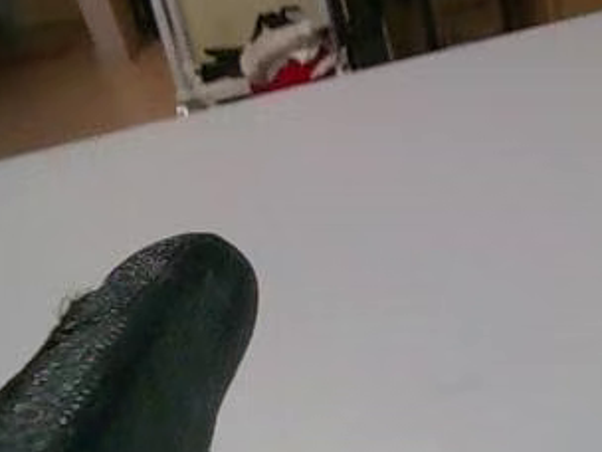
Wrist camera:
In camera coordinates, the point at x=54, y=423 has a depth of 6.6cm.
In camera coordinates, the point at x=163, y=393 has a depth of 7.7cm.
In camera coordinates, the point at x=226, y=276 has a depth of 9.5cm.
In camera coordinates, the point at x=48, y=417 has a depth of 6.7cm.
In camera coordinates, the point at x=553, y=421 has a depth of 29.8cm.
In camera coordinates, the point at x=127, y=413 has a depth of 7.0cm.
